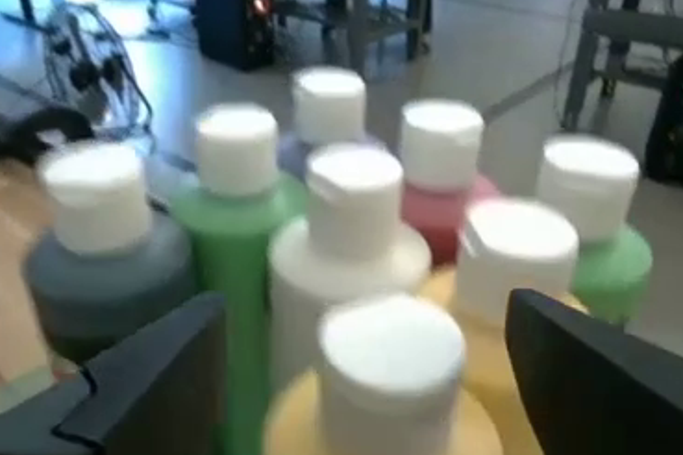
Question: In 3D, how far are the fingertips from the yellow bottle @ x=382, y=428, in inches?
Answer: That's about 0.7 in.

